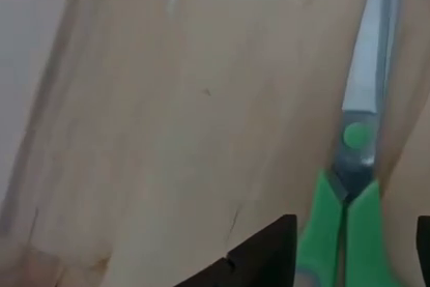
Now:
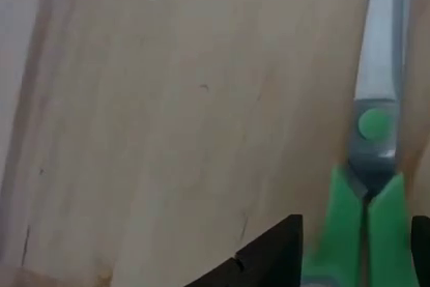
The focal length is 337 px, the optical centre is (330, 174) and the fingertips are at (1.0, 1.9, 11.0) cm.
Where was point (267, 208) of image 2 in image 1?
[258, 205]
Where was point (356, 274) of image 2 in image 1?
[335, 267]
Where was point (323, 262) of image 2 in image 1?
[305, 256]
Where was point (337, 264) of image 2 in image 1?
[317, 259]
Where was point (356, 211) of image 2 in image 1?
[337, 212]
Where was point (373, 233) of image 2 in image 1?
[350, 232]
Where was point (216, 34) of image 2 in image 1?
[222, 46]
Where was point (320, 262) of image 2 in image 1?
[303, 256]
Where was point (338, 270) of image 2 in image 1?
[318, 264]
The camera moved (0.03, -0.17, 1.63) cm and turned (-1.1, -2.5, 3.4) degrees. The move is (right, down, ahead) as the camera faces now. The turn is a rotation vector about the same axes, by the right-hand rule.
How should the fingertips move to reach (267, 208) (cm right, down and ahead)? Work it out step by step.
In image 1: (258, 205)
Lens distortion: small
With the camera's turn undone = (258, 205) rotated by (1.1, 2.5, -3.4) degrees = (275, 202)
Shift in x = 275 − 267 = 8 px, too small to triangulate
Depth by eye ≈ 12.4 cm
Right of the camera = (x − centre x) × depth / focal length = (267 − 330) × 12.4 / 337 = -2.3 cm
Down from the camera = (y − centre y) × depth / focal length = (208 − 174) × 12.4 / 337 = 1.3 cm
From the fingertips = (right, down, depth) − fingertips = (-2.3, 1.3, 12.4) − (1.0, 1.9, 11.0) = (-3.3, -0.6, 1.4) cm
If I closed now, would that point be between the fingertips? no
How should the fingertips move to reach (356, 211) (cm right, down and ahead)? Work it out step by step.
In image 1: (337, 212)
Lens distortion: small
With the camera's turn undone = (337, 212) rotated by (1.1, 2.5, -3.4) degrees = (354, 205)
Shift in y = 205 − 211 = -6 px, too small to triangulate
Depth by eye ≈ 11.5 cm
Right of the camera = (x − centre x) × depth / focal length = (356 − 330) × 11.5 / 337 = 0.9 cm
Down from the camera = (y − centre y) × depth / focal length = (211 − 174) × 11.5 / 337 = 1.3 cm
From the fingertips = (right, down, depth) − fingertips = (0.9, 1.3, 11.5) − (1.0, 1.9, 11.0) = (-0.1, -0.6, 0.5) cm
If I closed now, would that point be between the fingertips? maybe
